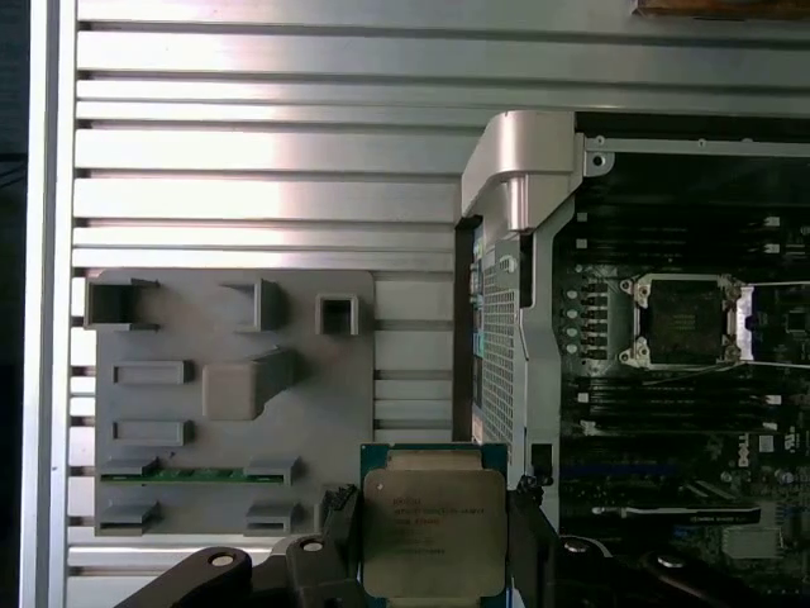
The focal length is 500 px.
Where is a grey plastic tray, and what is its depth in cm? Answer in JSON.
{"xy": [228, 394], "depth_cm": 25.6}
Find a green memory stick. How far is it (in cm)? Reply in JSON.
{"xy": [191, 476], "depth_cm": 37.8}
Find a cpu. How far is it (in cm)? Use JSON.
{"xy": [432, 531], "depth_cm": 14.9}
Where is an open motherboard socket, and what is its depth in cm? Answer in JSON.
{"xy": [684, 324], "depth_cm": 38.7}
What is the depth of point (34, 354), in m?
0.395
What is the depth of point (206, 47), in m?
0.402
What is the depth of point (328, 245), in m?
0.403
